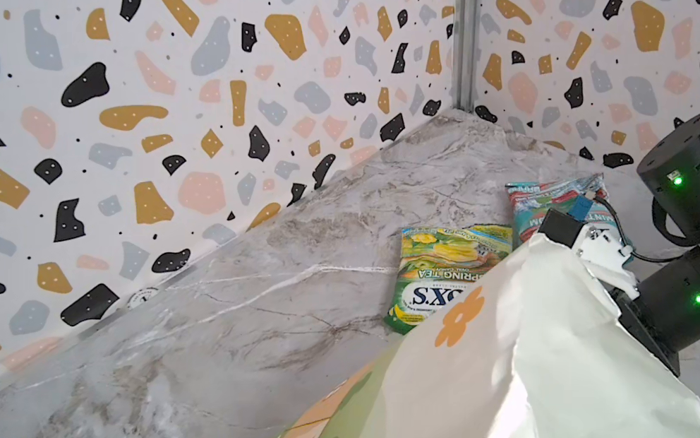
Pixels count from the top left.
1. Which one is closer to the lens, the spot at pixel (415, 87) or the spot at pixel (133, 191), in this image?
the spot at pixel (133, 191)
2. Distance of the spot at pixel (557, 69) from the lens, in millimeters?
~750mm
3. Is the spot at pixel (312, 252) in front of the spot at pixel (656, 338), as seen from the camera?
no
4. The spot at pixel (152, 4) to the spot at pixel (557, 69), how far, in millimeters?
~559mm
